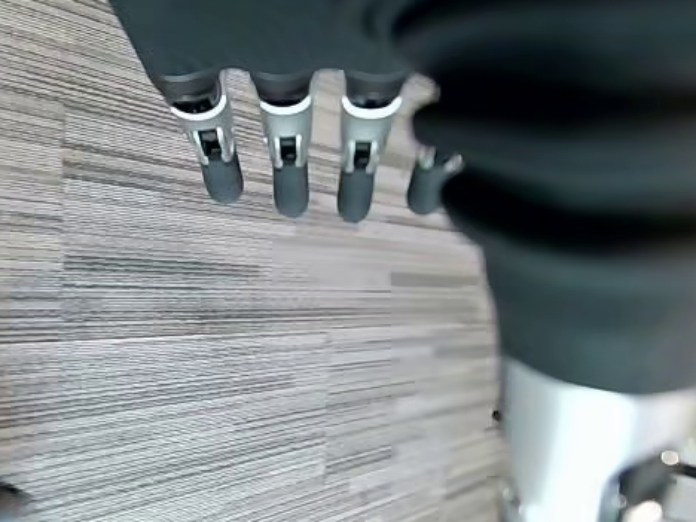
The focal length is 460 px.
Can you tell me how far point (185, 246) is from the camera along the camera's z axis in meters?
0.63

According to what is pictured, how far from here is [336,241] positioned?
31.61 inches

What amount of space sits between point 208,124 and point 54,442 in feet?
1.88

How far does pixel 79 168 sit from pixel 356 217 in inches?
19.08

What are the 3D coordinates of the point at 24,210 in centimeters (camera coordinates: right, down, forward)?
(-34.9, -5.4, 50.8)

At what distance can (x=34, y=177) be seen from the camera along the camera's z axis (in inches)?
20.15

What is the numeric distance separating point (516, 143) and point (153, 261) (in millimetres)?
610

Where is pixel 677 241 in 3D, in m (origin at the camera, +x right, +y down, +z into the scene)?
(0.048, -0.003, 0.066)

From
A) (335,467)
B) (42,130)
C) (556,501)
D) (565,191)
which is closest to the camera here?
(565,191)

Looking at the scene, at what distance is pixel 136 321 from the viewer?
1.960ft

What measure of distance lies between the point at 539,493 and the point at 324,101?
749 millimetres

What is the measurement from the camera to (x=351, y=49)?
7.0 cm

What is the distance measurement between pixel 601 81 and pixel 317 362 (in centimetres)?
76.3

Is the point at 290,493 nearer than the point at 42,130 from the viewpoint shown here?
No

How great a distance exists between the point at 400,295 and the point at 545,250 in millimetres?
837

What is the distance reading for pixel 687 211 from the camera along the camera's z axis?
6.5 centimetres

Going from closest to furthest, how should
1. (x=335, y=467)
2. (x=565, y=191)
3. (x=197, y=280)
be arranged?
(x=565, y=191) → (x=197, y=280) → (x=335, y=467)

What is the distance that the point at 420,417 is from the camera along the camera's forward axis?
948 millimetres

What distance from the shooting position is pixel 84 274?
552 millimetres

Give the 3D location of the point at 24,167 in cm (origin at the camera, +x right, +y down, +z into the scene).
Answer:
(-34.6, -9.9, 50.6)

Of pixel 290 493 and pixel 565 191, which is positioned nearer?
pixel 565 191

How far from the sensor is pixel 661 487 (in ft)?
0.28

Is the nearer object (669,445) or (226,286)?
(669,445)
